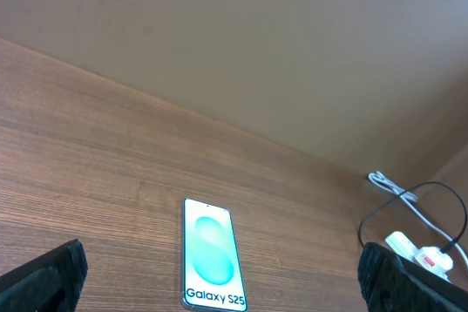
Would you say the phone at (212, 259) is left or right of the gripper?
left
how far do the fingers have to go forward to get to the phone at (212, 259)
about 16.1 cm
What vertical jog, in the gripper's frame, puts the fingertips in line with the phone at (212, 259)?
17.0 cm down
